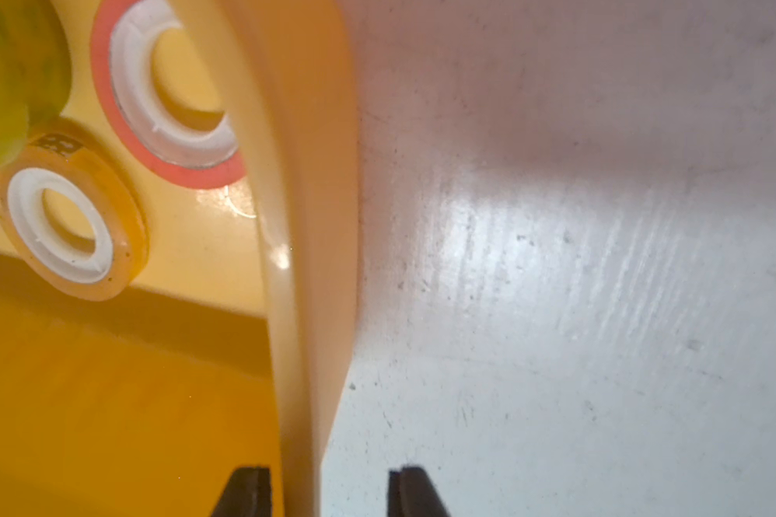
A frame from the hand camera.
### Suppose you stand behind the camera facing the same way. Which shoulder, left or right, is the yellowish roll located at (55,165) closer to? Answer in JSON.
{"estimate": "left"}

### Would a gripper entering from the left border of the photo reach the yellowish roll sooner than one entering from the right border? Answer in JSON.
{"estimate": "yes"}

